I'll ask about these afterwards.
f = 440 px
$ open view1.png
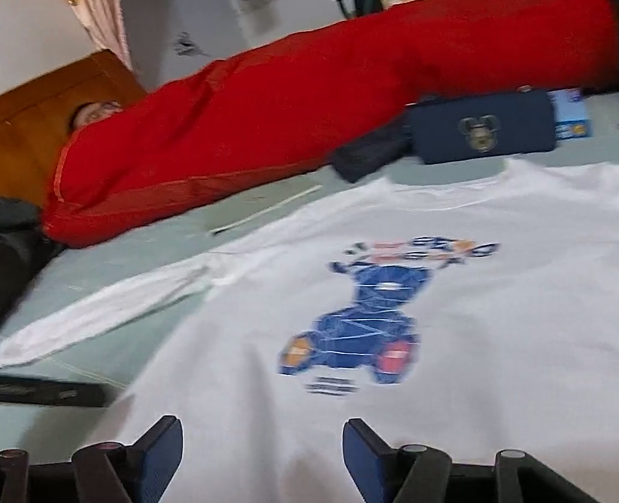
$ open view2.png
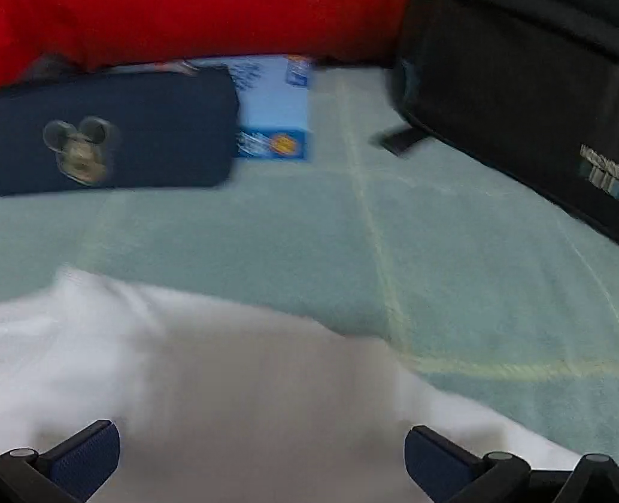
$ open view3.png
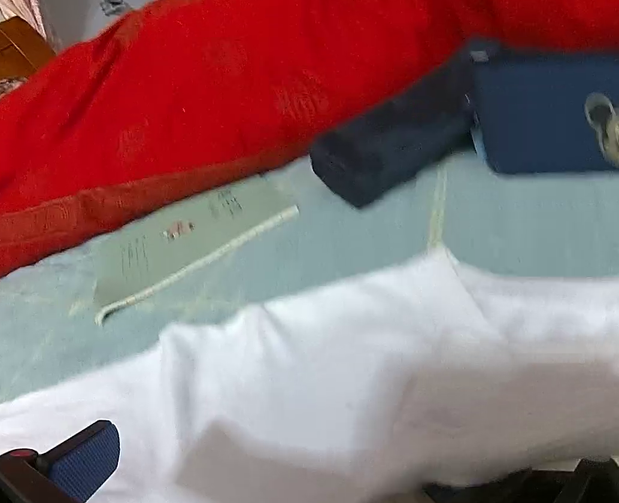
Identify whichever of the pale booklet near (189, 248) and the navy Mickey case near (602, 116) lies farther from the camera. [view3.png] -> The pale booklet.
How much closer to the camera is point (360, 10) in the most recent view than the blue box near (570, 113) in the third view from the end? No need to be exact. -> 11 cm.
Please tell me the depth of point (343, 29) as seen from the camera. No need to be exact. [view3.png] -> About 40 cm.
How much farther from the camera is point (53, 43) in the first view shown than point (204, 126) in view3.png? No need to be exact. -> 101 cm.
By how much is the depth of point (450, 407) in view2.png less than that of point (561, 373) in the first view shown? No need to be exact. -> 5 cm.
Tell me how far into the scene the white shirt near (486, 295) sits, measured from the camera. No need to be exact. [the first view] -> About 29 cm.
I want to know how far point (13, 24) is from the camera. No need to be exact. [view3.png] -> About 114 cm.
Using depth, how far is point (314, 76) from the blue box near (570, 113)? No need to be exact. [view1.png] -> About 47 cm.
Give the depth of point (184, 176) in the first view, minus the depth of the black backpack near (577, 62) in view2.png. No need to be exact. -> 55 cm.
